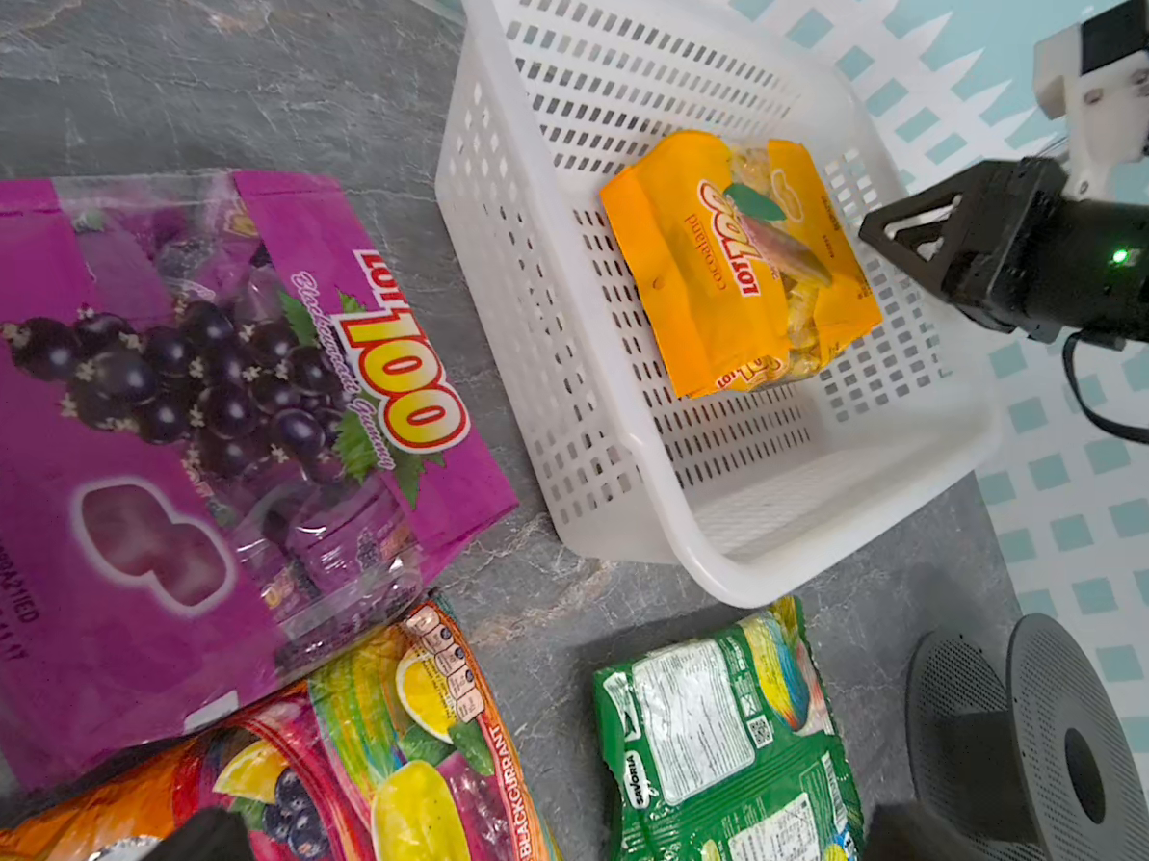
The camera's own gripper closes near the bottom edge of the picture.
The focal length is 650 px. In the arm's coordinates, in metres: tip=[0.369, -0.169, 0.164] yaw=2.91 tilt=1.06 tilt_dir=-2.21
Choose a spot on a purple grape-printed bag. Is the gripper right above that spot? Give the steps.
Purple grape-printed bag: pixel (117, 420)
Spot straight below the gripper: (297, 833)
Offset right in the image ≈ -0.070 m
Offset up in the image ≈ 0.089 m
Image right, in the arm's axes = (cos(yaw), sin(yaw)) = (cos(2.91), sin(2.91)) = (-0.973, 0.230)
Image up, in the arm's axes = (-sin(yaw), cos(yaw)) = (-0.230, -0.973)
Move = offset right × image right + offset up × image up = -0.070 × (-0.973, 0.230) + 0.089 × (-0.230, -0.973) = (0.048, -0.103) m
New position = tip + move = (0.369, -0.169) + (0.048, -0.103) = (0.417, -0.272) m
Distance to move = √(0.048² + (-0.103)²) = 0.114 m
Lined up (within 0.02 m)? 0.114 ≥ 0.02, so no
